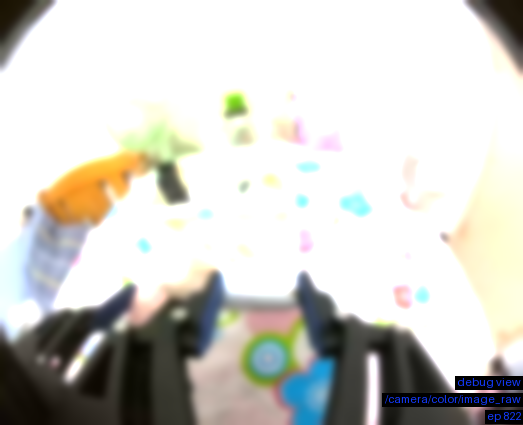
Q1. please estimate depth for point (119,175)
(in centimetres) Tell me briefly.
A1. Roughly 66.0cm.

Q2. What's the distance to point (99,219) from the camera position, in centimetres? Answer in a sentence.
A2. That's 79.5cm.

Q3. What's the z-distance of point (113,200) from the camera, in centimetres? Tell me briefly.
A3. 75.8cm.

